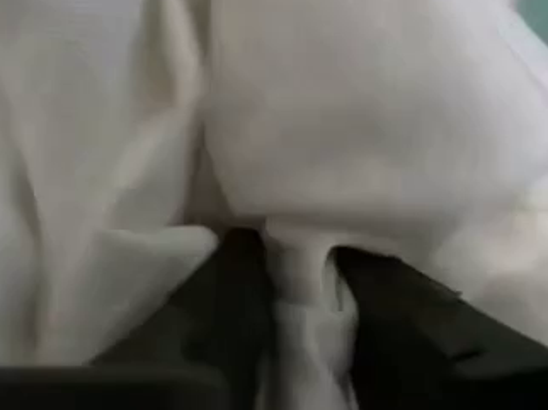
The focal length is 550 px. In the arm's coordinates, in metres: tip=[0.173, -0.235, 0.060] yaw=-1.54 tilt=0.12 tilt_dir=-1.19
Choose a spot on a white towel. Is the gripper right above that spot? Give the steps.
White towel: at (375, 104)
Spot straight below the gripper: (293, 251)
Error right in the image: about 0.013 m
Error up in the image: about 0.030 m
Image right, in the arm's axes = (cos(yaw), sin(yaw)) = (cos(-1.54), sin(-1.54)) = (0.031, -1.000)
Image up, in the arm's axes = (-sin(yaw), cos(yaw)) = (1.000, 0.031)
Move = error right * image right + error up * image up = 0.013 * (0.031, -1.000) + 0.030 * (1.000, 0.031) = (0.030, -0.012) m
New position = tip + move = (0.173, -0.235) + (0.030, -0.012) = (0.203, -0.247) m
Distance to move = sqrt(0.030^2 + (-0.012)^2) = 0.032 m
Lined up (within 0.02 m)? 0.032 >= 0.02, so no
